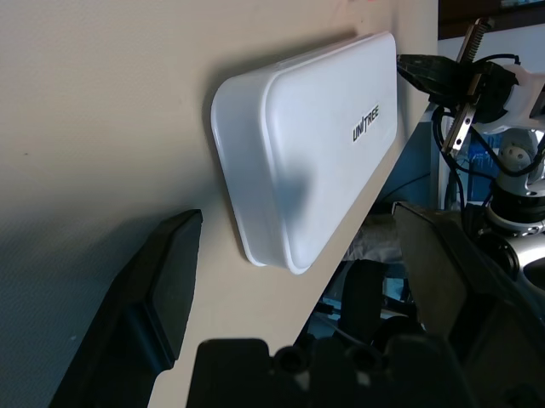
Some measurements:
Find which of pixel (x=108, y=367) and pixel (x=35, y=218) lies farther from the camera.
pixel (x=35, y=218)

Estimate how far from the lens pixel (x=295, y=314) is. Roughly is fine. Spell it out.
nine inches

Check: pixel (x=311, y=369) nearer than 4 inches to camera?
yep

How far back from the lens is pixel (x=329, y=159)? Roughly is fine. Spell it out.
seven inches

